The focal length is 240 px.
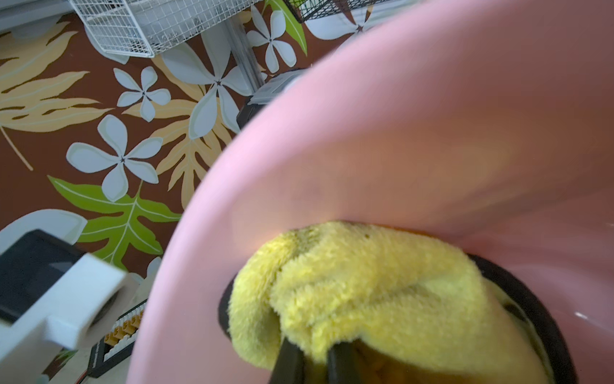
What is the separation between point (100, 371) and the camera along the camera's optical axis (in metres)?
0.378

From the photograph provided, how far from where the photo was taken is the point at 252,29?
590 millimetres

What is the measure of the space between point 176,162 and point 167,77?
170 mm

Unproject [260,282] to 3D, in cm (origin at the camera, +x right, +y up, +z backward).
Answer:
(-1.4, -2.6, -7.7)

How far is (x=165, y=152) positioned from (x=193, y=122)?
9.0 cm

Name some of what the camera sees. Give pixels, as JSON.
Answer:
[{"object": "cloth", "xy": [360, 287]}]

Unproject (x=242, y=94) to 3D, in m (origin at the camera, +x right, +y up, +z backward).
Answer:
(-0.179, 0.255, -0.674)

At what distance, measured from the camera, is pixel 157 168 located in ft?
1.723

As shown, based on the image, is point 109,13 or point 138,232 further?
point 138,232

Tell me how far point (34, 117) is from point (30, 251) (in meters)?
0.416

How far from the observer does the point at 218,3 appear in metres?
0.399

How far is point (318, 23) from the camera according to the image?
49.7 centimetres

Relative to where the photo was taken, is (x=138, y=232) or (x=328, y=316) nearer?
(x=328, y=316)

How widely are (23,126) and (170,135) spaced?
212 millimetres

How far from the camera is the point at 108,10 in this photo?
33.1 cm

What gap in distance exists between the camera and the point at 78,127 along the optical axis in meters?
0.413

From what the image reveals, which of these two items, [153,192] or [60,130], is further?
[153,192]

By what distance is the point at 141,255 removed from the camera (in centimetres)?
53.4
